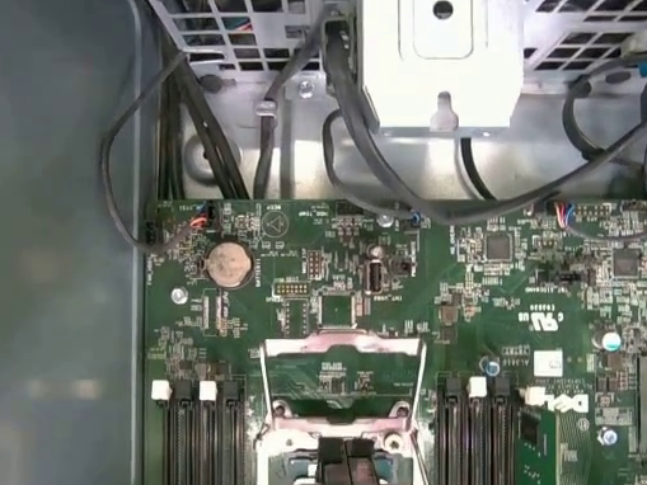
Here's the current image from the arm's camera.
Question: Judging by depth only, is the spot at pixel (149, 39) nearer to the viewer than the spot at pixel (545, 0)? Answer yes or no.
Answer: no

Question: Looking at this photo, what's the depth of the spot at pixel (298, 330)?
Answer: about 22.9 cm

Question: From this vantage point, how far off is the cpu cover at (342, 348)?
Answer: about 22.9 cm

